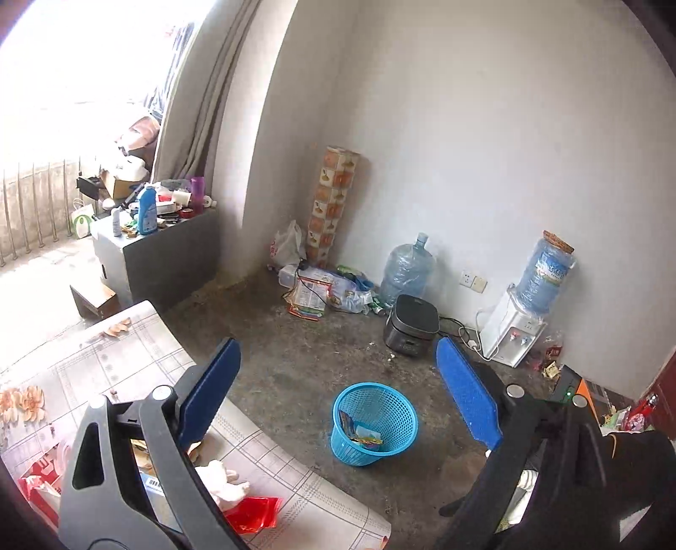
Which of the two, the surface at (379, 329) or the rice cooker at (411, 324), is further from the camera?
The surface at (379, 329)

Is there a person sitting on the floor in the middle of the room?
No, nobody is sitting on the floor there.

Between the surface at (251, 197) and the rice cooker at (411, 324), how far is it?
About 98.3 cm

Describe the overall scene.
This is a plain, somewhat cluttered room with pale walls and a dark, bare floor, lit by bright daylight from the left. Various household items and bags sit along the walls, and a table with a checked cover is in the foreground. Two gripper jaws with blue pads reach in from the bottom of the view.

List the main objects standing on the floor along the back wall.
Tall patterned box, plastic bags, large water bottle, black appliance, water dispenser

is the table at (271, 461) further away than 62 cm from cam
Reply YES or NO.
NO

